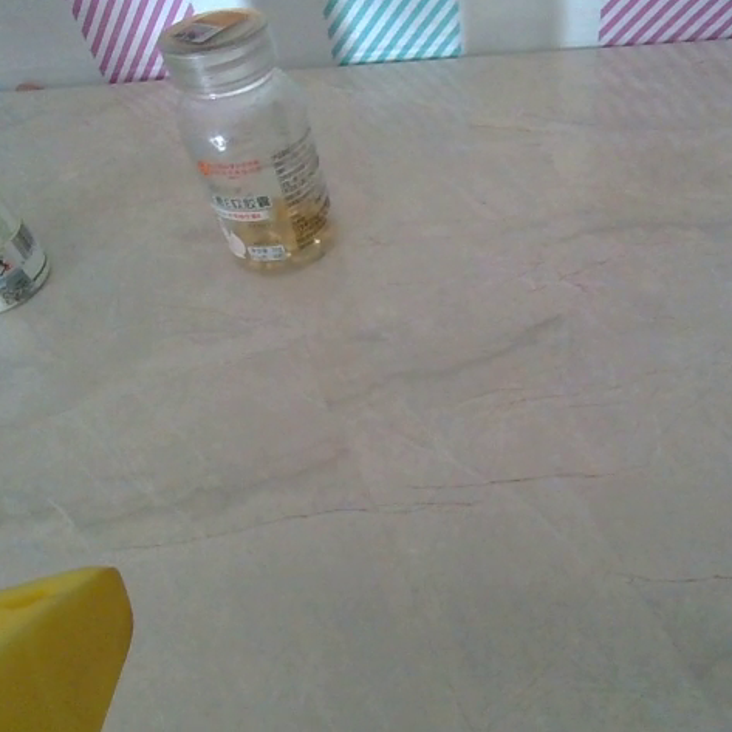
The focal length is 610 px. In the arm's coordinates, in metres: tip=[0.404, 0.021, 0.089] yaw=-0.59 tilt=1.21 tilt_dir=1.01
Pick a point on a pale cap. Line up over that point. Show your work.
Pale cap: at (223, 54)
Going straight down, the gripper lands at: (457, 723)
Gap right in the image ≈ -0.066 m
Gap up in the image ≈ 0.182 m
Image right, in the arm's axes = (cos(yaw), sin(yaw)) = (cos(-0.59), sin(-0.59)) = (0.831, -0.556)
Image up, in the arm's axes = (-sin(yaw), cos(yaw)) = (0.556, 0.831)
Move = gap right · image right + gap up · image up = -0.066 · (0.831, -0.556) + 0.182 · (0.556, 0.831) = (0.046, 0.188) m
Target = tip + move = (0.404, 0.021) + (0.046, 0.188) = (0.450, 0.209) m
Distance to move = √(0.046² + 0.188²) = 0.194 m
Already lined up (within 0.02 m)? 0.194 ≥ 0.02, so no
